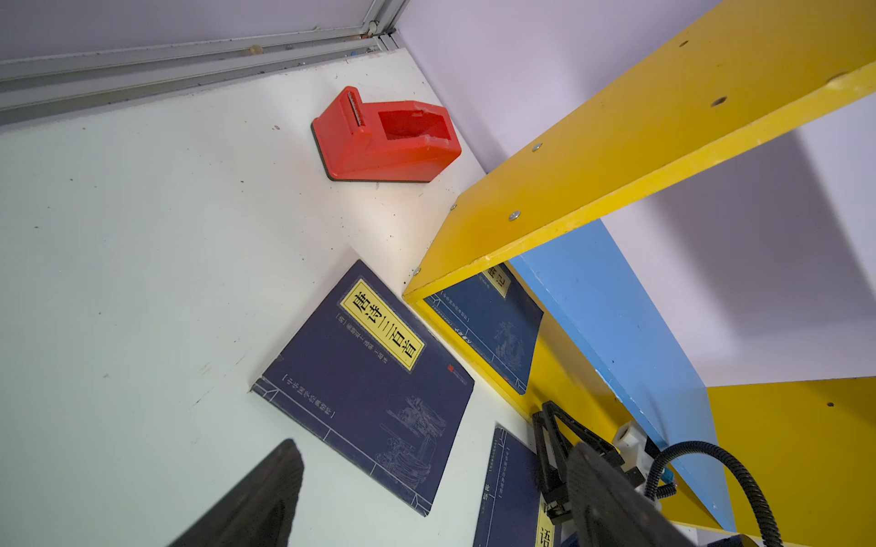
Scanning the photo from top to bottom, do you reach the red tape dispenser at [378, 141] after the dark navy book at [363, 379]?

No.

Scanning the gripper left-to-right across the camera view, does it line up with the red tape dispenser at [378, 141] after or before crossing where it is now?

Before.

